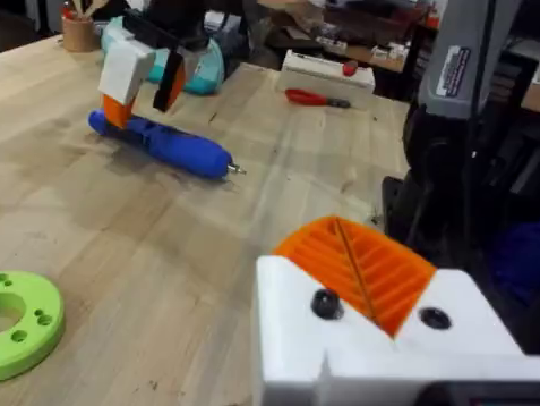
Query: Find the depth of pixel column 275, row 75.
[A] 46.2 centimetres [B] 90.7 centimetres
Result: B
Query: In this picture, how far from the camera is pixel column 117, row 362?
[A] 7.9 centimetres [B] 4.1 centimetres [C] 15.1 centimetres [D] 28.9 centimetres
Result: D
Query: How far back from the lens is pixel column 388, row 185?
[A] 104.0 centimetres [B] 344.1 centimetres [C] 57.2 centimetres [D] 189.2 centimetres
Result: C
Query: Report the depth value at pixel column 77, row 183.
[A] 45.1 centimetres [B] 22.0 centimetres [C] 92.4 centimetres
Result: A
